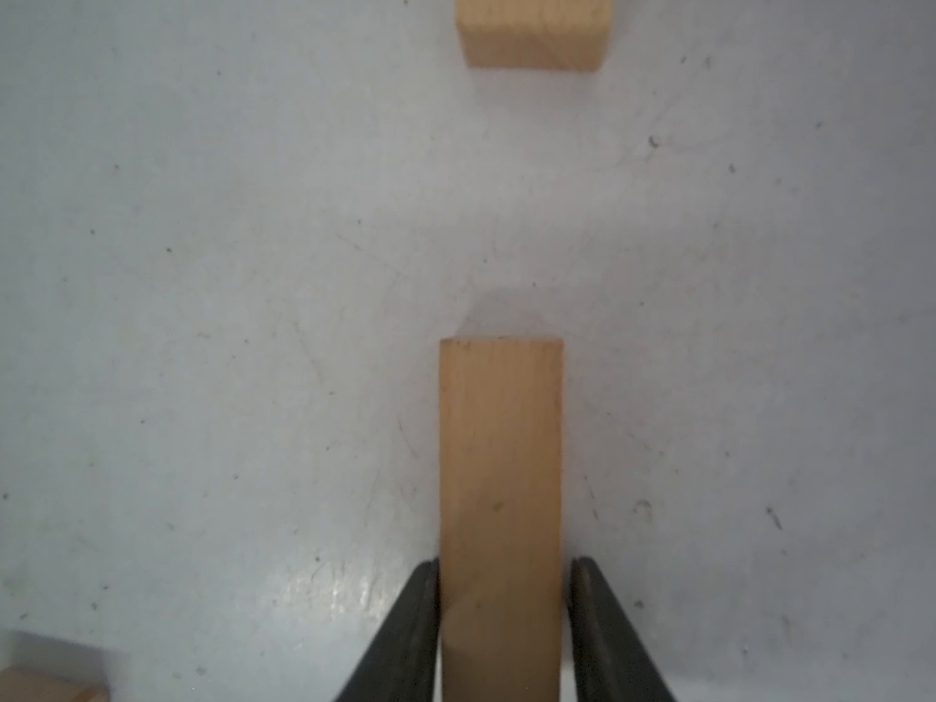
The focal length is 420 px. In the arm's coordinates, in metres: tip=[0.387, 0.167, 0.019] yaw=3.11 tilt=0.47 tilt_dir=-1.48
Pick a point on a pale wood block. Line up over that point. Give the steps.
Pale wood block: at (477, 602)
Going straight down, the gripper lands at: (507, 583)
Gap right in the picture ≈ -0.005 m
Gap up in the picture ≈ 0.004 m
Picture right, in the arm's axes = (cos(yaw), sin(yaw)) = (cos(3.11), sin(3.11)) = (-1.000, 0.032)
Picture up, in the arm's axes = (-sin(yaw), cos(yaw)) = (-0.032, -1.000)
Move = gap right × picture right + gap up × picture up = -0.005 × (-1.000, 0.032) + 0.004 × (-0.032, -1.000) = (0.005, -0.004) m
New position = tip + move = (0.387, 0.167) + (0.005, -0.004) = (0.392, 0.163) m
Length of the move = √(0.005² + (-0.004)²) = 0.006 m
Lined up before the move (within 0.02 m)? 0.006 < 0.02, so yes
